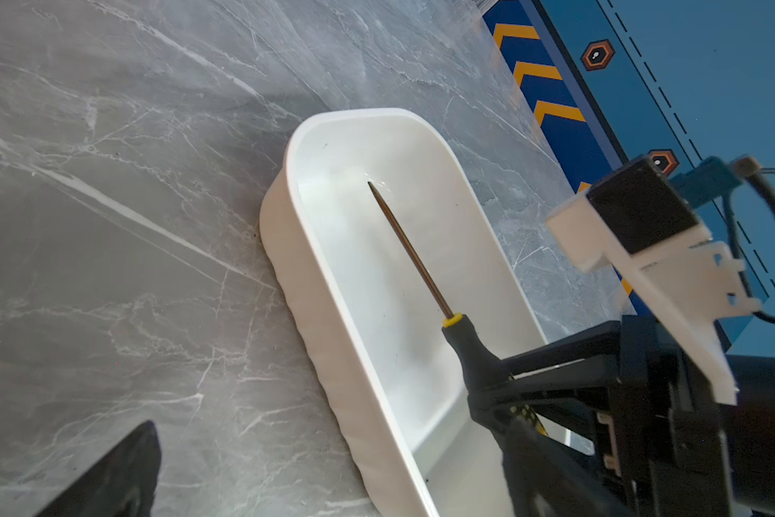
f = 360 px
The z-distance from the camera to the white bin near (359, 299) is 25.8 cm.
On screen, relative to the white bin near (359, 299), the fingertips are lower.
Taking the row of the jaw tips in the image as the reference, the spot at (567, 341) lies above it.
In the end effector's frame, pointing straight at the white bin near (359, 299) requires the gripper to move down.
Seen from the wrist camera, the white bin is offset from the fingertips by 1.9 cm right.
